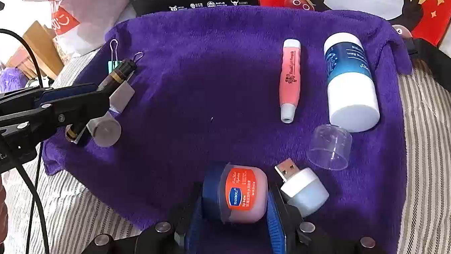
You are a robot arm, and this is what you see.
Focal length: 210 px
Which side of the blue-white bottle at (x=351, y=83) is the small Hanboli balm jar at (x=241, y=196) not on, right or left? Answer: right
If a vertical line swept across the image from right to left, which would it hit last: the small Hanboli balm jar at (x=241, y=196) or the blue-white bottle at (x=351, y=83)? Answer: the small Hanboli balm jar
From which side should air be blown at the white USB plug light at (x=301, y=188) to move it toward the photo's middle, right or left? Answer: right
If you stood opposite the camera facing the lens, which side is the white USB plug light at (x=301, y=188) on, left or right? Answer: left
